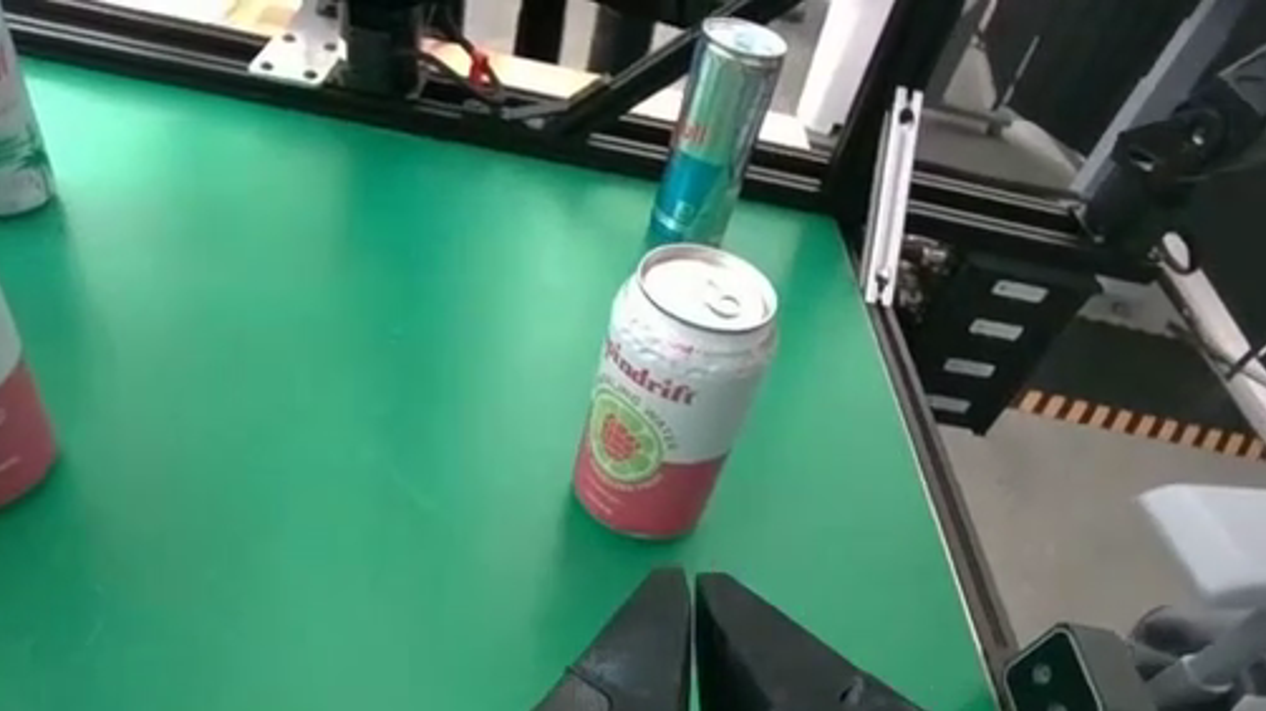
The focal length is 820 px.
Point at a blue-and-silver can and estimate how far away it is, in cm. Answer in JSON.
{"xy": [742, 49], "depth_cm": 47.2}
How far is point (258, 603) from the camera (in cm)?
31.6
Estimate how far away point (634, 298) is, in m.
0.307
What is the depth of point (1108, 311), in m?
2.480
